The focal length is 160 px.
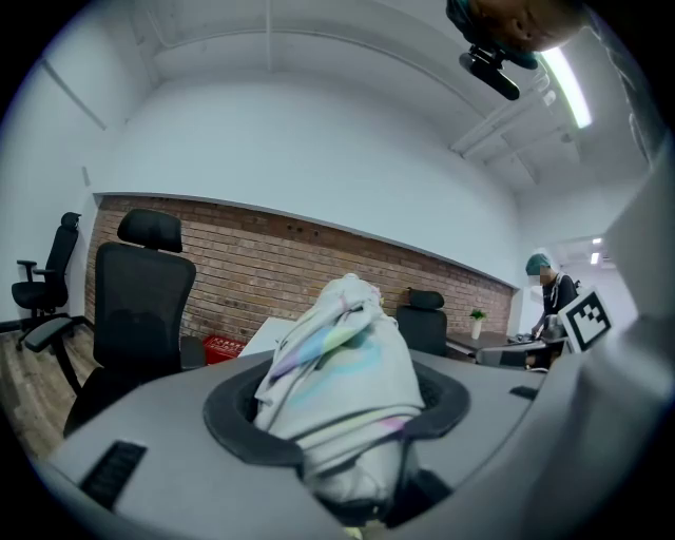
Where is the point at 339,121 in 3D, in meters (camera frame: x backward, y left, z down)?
(-1.072, -0.012, -1.265)

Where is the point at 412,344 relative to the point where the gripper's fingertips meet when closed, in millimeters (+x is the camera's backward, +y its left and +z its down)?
(-899, -525, 477)

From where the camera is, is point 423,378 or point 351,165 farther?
point 351,165

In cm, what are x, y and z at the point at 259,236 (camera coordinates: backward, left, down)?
(-103.2, 54.0, -22.9)

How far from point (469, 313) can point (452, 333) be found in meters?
0.390

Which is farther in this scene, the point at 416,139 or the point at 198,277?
the point at 416,139

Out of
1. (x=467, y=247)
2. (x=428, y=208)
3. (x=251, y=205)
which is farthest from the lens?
(x=467, y=247)

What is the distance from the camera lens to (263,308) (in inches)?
39.63

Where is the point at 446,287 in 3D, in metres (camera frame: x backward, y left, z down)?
(-1.389, -1.073, 0.175)

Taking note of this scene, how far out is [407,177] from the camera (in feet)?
3.867

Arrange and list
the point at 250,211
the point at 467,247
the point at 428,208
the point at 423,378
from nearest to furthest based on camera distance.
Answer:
1. the point at 423,378
2. the point at 250,211
3. the point at 428,208
4. the point at 467,247

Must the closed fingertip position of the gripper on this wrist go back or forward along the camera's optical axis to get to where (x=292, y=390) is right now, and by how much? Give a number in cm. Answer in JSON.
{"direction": "back", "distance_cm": 4.7}

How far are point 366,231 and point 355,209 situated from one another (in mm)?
170

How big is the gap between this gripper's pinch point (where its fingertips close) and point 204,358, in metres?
0.566

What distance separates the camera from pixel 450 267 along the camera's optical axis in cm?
141.6

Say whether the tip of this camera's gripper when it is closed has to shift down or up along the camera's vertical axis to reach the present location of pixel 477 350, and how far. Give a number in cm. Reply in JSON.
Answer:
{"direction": "down", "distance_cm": 57.9}

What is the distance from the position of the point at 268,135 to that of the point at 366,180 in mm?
833

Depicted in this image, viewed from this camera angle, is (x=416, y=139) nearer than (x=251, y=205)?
No

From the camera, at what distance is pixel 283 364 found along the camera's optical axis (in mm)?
70

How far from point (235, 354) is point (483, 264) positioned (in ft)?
7.642

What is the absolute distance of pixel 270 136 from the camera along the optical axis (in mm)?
943

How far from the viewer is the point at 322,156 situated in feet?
3.347

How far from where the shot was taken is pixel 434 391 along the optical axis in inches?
2.46

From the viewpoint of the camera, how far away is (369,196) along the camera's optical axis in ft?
3.547

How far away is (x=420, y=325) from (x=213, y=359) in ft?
4.634

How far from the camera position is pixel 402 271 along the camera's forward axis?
1266 millimetres

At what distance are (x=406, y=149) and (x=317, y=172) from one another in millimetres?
919
